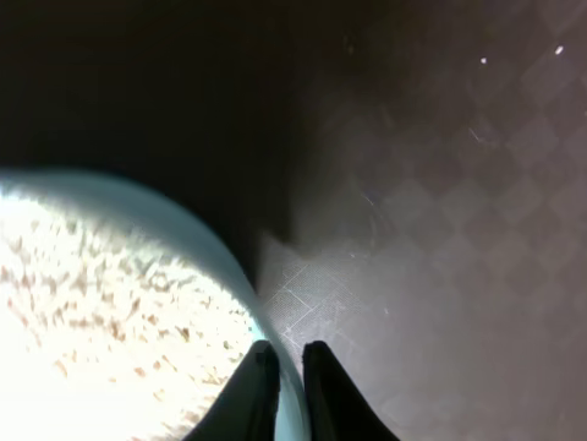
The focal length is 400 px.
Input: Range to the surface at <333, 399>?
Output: Approximately 64 mm.
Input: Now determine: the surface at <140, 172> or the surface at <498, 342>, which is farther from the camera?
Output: The surface at <498, 342>.
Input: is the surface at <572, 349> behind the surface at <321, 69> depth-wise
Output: Yes.
